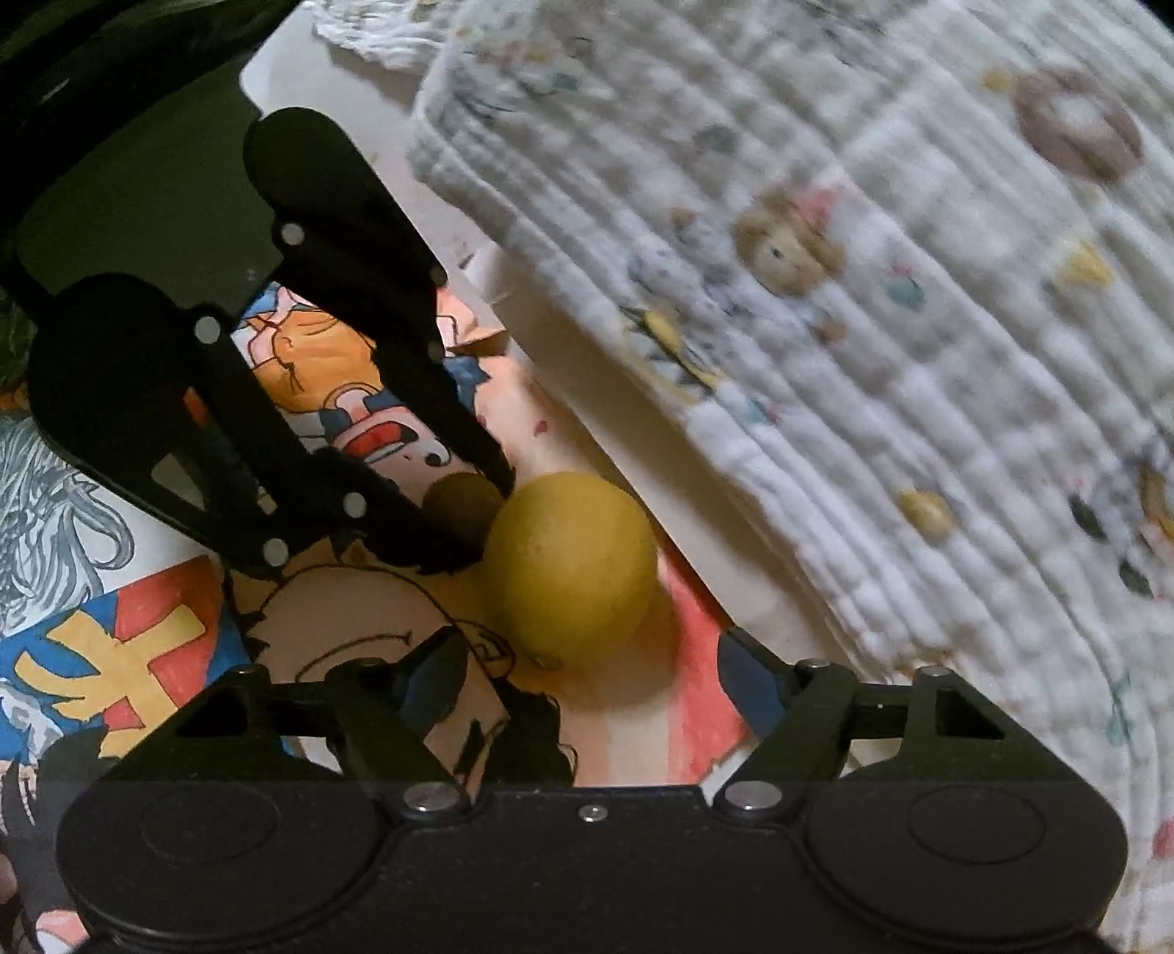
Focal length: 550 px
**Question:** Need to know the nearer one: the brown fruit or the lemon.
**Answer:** lemon

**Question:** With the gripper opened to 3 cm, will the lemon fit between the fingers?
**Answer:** no

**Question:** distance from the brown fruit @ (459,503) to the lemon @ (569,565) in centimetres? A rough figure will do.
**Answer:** 5

